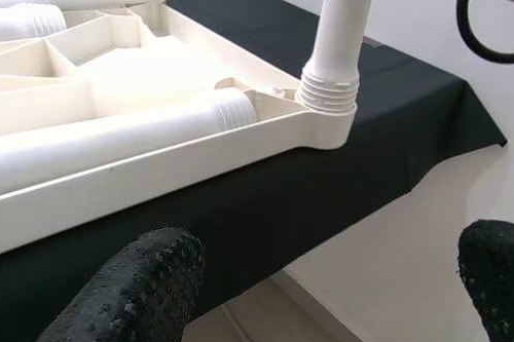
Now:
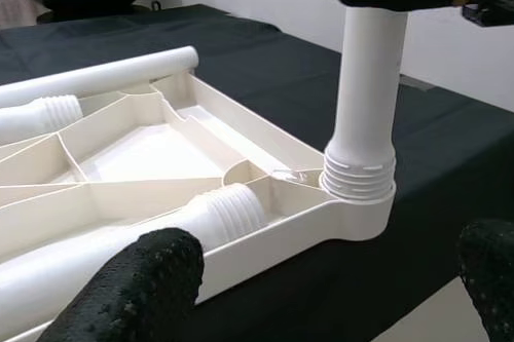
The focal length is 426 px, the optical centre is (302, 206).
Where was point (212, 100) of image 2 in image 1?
[187, 29]
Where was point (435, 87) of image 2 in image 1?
[383, 45]
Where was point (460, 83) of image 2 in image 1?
[404, 44]
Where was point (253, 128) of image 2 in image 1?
[230, 56]
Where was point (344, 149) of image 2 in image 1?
[321, 66]
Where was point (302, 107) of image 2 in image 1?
[268, 48]
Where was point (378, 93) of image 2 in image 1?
[352, 22]
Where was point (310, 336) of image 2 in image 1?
[284, 220]
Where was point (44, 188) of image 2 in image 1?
[45, 80]
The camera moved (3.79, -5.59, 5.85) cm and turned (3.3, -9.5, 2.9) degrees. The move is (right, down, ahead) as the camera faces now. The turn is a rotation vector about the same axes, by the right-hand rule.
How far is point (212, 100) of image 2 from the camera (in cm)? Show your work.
Same point in image 1: (187, 29)
Lens distortion: small
Corrected for the turn = (187, 29) rotated by (-3.3, 9.5, -2.9) degrees = (254, 66)
Disparity in x = 254 - 212 = 42 px
Pixels from centre = 254 - 302 = -48 px
Depth = (focal length * move right - pixels from centre * move ahead) / disparity = (426 * 3.79 - (-48) * 5.85) / 42 = (1614.54 - (-280.8)) / 42 = 1895.34 / 42 = 45.1 cm
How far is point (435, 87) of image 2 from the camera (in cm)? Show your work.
Same point in image 1: (383, 45)
Lens distortion: small
Corrected for the turn = (383, 45) rotated by (-3.3, 9.5, -2.9) degrees = (449, 60)
Disparity in y = 60 - 87 = -27 px
Pixels from centre = 60 - 206 = -146 px
Depth = (focal length * move down - pixels from centre * move ahead) / disparity = (426 * (-5.59) - (-146) * 5.85) / (-27) = (-2381.34 - (-854.1)) / (-27) = -1527.24 / (-27) = 56.6 cm
